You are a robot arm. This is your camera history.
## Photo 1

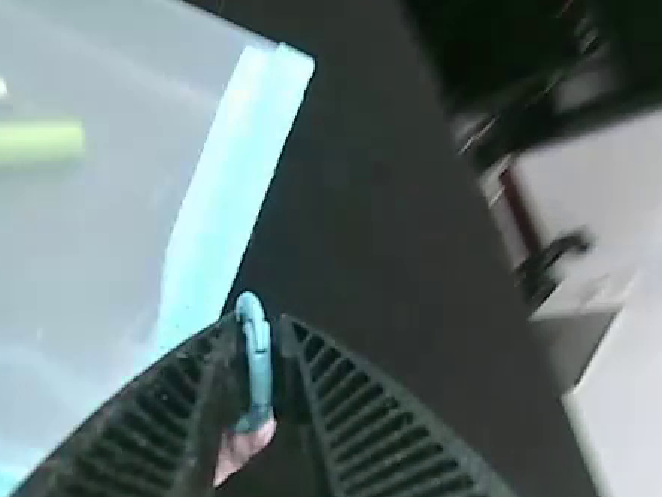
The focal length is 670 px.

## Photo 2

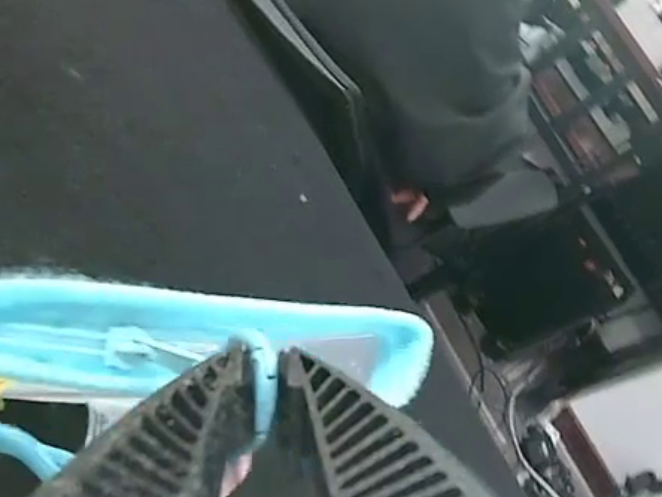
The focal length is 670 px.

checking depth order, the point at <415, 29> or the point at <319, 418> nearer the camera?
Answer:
The point at <319, 418>
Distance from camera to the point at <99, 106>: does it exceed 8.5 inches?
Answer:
Yes
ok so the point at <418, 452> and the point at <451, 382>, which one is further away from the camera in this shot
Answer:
The point at <451, 382>
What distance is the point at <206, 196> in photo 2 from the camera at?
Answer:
17.4 inches
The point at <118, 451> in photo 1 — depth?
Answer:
3.6 inches
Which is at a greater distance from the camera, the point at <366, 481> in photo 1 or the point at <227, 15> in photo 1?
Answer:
The point at <227, 15> in photo 1
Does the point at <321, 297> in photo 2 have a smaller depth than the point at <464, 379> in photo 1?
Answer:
No
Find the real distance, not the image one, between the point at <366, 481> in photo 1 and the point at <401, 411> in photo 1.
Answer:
0.6 inches
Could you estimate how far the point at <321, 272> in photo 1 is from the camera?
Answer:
12.4 inches
